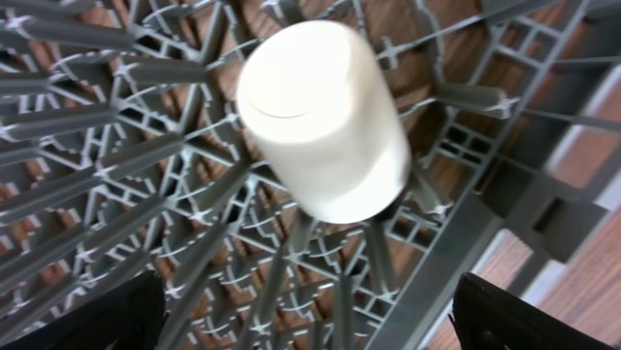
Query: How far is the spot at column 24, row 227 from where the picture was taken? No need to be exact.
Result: The spot at column 24, row 227 sits about 28 centimeters away.
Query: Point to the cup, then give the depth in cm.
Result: column 325, row 122, 12 centimeters
